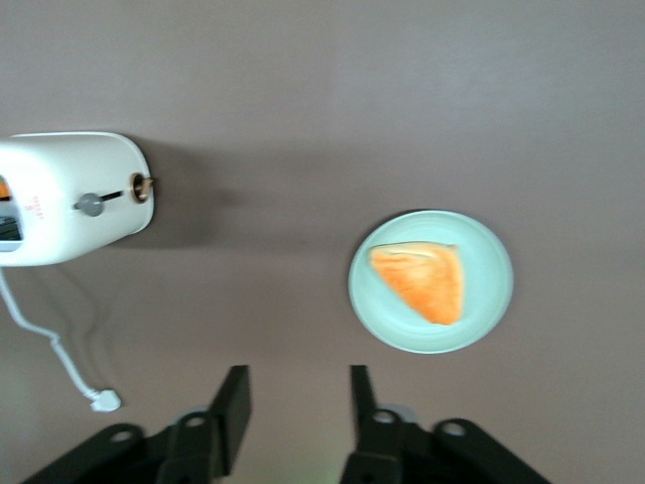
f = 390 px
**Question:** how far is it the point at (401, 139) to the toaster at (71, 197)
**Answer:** Approx. 36.5 cm.

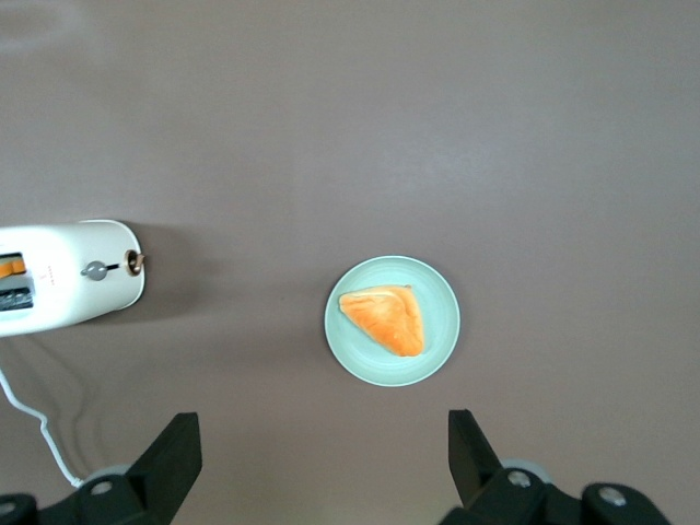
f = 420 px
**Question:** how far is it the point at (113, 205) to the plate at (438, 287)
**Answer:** Approx. 51.0 cm.

